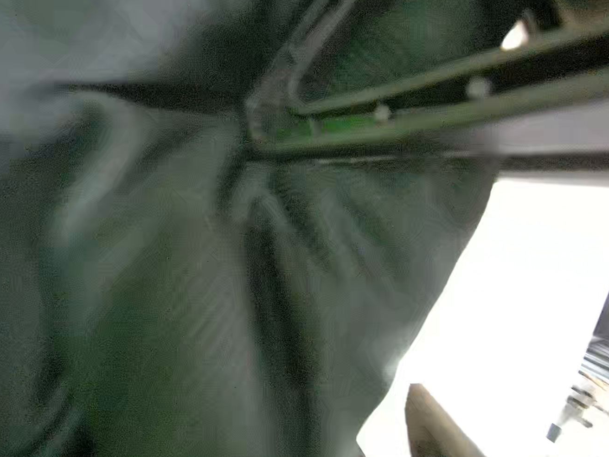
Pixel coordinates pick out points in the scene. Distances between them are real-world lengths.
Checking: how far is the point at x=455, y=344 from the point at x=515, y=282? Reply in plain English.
roughly 9.2cm
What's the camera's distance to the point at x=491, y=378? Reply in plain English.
Its depth is about 30.5cm.
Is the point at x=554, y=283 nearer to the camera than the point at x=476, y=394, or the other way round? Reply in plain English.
the point at x=476, y=394
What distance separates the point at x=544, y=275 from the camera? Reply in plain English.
It's 32.1cm away.
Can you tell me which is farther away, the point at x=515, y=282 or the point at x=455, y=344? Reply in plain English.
the point at x=515, y=282
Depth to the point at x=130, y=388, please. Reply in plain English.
It's roughly 6.4cm from the lens.
